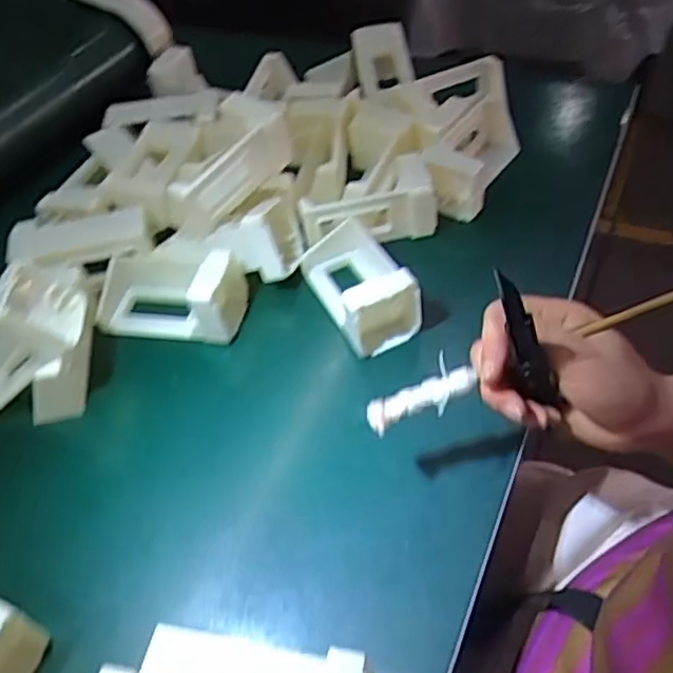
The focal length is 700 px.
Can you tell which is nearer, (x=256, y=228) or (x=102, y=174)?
(x=256, y=228)

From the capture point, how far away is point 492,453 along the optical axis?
1.462 feet

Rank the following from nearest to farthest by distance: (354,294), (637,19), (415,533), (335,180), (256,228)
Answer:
1. (415,533)
2. (354,294)
3. (256,228)
4. (335,180)
5. (637,19)

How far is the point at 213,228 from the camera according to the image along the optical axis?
555 millimetres

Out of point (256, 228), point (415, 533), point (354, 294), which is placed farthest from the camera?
point (256, 228)

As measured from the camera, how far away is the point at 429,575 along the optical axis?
1.335ft

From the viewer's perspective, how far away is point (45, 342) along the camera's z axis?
1.494ft

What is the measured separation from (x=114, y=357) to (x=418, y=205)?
26.8cm

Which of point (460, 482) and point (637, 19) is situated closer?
point (460, 482)

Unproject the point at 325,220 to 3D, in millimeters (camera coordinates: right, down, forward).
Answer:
(-9, -92, 556)

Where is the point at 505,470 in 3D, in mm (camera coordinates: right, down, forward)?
(106, 84, 434)

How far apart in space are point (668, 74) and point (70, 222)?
5.384 ft

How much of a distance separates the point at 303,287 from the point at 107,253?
6.19 inches

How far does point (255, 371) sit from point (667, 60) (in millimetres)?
1622

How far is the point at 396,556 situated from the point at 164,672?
14.7cm

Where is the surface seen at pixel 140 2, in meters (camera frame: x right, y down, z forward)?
(-0.204, -0.348, 0.728)

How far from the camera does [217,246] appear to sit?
0.53 metres

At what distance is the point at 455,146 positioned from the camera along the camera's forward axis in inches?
23.49

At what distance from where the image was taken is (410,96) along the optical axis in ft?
2.13

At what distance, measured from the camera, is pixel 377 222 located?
56.9cm

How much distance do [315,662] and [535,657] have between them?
0.519 feet

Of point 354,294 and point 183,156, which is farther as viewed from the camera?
point 183,156

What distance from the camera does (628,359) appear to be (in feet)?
1.23
